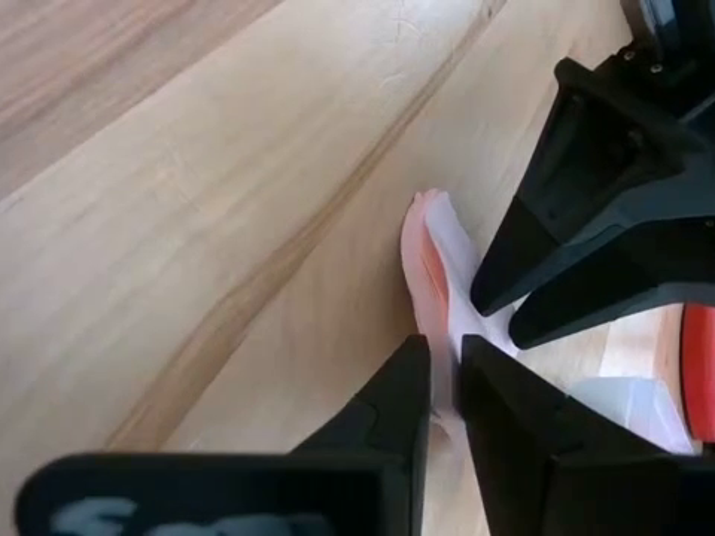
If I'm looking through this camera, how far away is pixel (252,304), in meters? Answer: Roughly 0.100 m.
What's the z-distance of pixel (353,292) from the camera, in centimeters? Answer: Roughly 12.1 cm.
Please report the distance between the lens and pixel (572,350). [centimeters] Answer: Roughly 22.3 cm.
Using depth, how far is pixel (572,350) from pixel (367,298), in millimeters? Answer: Roughly 144 mm.
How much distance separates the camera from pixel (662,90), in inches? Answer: Roughly 5.1 in.
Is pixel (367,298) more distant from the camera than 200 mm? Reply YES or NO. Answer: NO.
